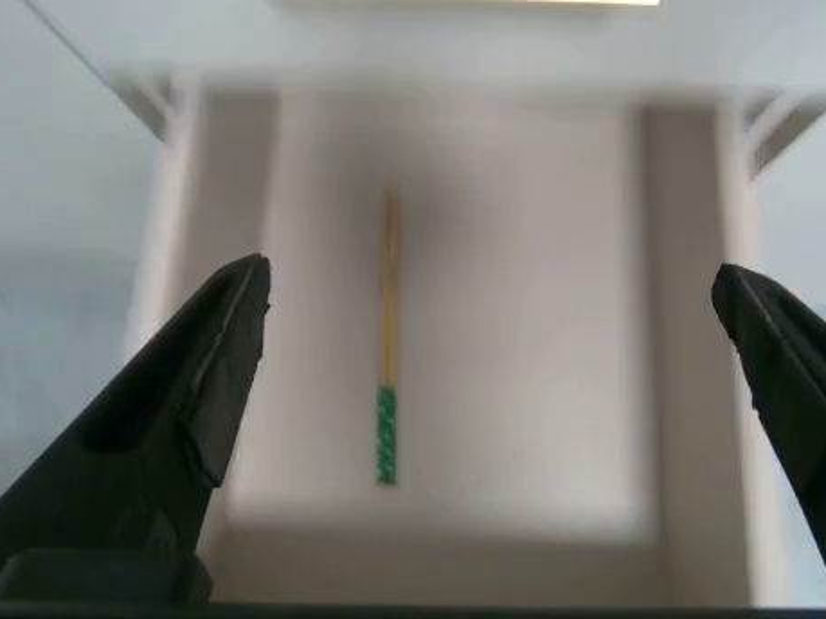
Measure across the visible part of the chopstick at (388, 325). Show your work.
Real span ≈ 23.2 cm
Edge pixels: (386, 484), (390, 193)
Span in pixels = √((390 - 386)² + (484 - 193)²) = 291 px
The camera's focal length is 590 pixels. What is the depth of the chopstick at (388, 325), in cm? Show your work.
Depth = focal length · real span / span in pixels = 590 · 23.2 / 291 = 47.0 cm
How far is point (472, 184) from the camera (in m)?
0.493
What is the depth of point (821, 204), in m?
0.451
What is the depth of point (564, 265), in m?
0.472
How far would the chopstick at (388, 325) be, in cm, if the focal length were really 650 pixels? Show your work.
Depth = focal length · real span / span in pixels = 650 · 23.2 / 291 = 51.8 cm
